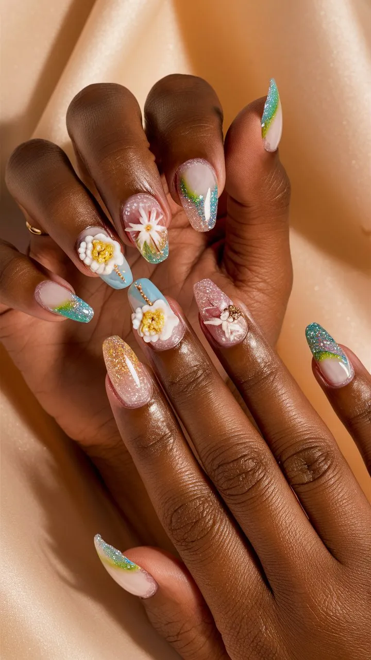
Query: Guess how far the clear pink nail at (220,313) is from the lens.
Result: 23.8 cm
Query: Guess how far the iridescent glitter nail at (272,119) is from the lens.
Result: 24.1 cm
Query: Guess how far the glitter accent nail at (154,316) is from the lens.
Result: 23.3 cm
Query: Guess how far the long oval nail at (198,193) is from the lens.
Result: 23.0 cm
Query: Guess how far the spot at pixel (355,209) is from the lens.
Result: 29.9 cm
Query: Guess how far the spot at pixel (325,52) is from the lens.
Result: 28.6 cm
